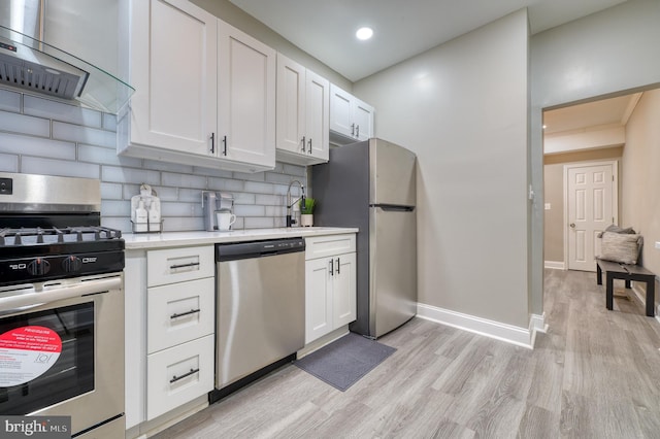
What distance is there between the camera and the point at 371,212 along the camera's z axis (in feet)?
7.79

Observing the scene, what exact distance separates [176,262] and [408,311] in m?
2.21

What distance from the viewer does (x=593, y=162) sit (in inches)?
210

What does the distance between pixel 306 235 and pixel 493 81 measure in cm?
219

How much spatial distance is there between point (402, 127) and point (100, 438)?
10.6 ft

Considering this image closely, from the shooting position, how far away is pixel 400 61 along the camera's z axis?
3016 millimetres

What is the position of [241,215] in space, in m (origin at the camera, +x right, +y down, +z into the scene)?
(-0.76, -0.03, 2.32)

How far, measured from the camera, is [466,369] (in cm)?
189

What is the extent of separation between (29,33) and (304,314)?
209 centimetres

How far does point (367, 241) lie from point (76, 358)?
1927mm

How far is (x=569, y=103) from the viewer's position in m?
2.44

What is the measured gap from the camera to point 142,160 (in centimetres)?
177

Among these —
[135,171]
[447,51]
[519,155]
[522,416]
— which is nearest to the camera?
[522,416]

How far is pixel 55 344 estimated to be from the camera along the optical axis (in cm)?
97

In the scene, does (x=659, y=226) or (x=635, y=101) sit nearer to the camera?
(x=659, y=226)

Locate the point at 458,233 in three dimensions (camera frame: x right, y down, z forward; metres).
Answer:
(1.26, 0.14, 2.62)

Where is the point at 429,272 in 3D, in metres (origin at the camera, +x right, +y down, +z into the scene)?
(1.04, 0.56, 2.81)

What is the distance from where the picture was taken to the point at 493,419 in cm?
142

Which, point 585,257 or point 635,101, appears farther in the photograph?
point 585,257

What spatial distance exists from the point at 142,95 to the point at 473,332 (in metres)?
3.11

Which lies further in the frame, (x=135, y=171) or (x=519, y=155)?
(x=519, y=155)

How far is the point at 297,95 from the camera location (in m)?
2.36

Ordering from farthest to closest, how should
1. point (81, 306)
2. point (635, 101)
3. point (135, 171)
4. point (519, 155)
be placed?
1. point (635, 101)
2. point (519, 155)
3. point (135, 171)
4. point (81, 306)
